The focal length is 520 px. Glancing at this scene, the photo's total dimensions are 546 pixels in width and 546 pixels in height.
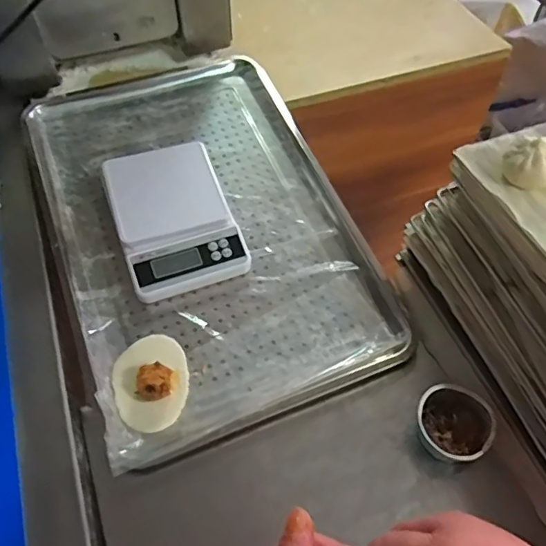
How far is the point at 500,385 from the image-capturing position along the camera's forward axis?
1.878 ft

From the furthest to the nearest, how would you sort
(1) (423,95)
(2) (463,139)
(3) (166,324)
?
(2) (463,139) > (1) (423,95) > (3) (166,324)

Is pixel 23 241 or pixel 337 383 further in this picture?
pixel 23 241

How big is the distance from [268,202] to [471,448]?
16.60 inches

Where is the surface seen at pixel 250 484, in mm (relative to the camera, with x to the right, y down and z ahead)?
(-24, 225, 549)

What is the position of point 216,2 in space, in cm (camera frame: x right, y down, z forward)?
(-9.3, -44.5, 84.9)

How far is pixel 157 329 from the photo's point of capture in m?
0.652

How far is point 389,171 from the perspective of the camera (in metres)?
1.123

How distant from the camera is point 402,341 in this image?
63.7 cm

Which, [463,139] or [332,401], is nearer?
[332,401]

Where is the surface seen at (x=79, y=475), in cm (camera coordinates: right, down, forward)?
(-19.6, 20.6, 52.5)

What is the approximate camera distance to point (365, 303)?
67.9 cm

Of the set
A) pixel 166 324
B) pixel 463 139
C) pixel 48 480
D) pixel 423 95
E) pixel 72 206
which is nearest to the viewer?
pixel 48 480

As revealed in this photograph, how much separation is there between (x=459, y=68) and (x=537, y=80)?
0.921 meters

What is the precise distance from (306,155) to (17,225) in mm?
423

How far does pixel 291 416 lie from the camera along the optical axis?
58.8 centimetres

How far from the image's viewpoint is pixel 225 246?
0.685 m

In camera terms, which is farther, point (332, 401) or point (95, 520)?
point (332, 401)

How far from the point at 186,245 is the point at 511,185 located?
393 mm

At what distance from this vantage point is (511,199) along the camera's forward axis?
1.703 ft

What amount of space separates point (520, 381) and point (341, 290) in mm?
239

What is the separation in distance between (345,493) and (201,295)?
0.298 meters

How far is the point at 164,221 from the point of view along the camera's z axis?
27.35 inches
